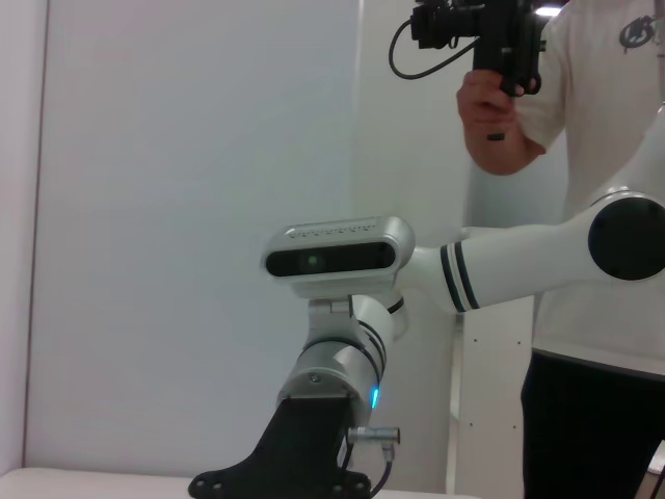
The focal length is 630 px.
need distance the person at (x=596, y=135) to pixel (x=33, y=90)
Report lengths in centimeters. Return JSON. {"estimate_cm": 77.9}
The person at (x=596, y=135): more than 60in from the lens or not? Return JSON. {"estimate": false}
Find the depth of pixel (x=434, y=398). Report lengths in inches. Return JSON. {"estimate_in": 71.9}
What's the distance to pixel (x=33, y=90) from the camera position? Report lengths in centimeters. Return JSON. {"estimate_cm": 78.3}
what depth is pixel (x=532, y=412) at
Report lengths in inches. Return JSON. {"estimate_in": 42.4}
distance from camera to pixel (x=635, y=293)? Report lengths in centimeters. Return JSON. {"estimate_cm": 92.3}
